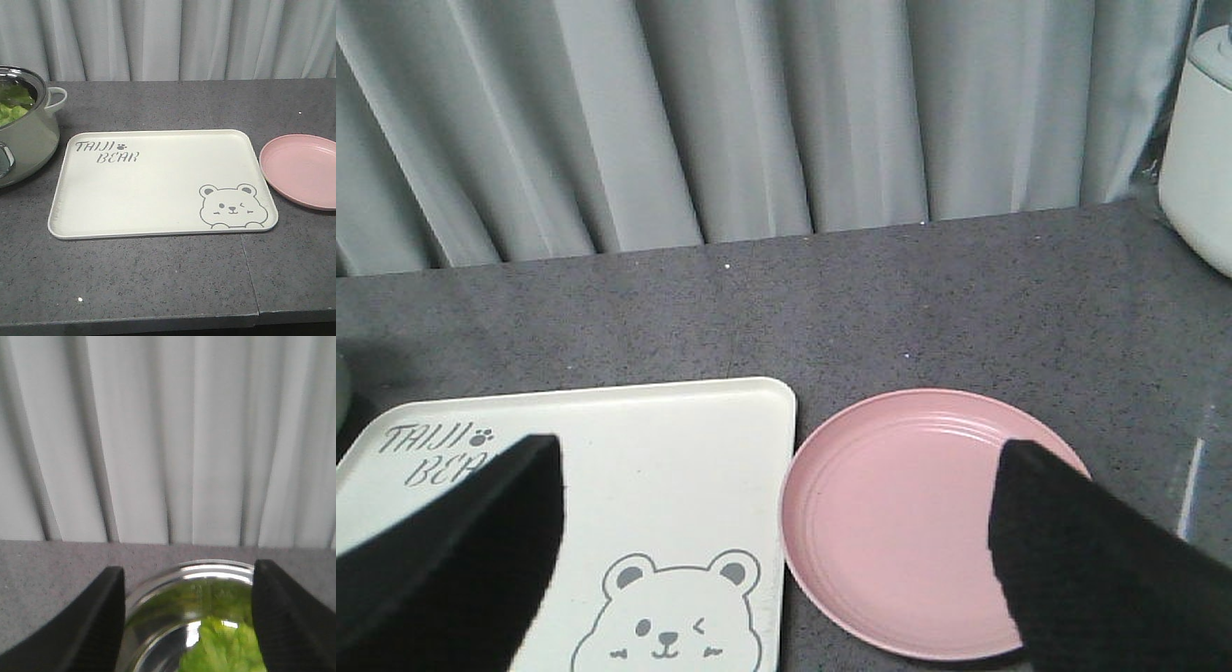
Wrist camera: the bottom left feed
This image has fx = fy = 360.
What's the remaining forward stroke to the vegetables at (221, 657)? Approx. 20.5 cm.
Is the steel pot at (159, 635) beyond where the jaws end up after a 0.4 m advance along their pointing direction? No.
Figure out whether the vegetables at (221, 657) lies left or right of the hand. Right.
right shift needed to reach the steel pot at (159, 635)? No.
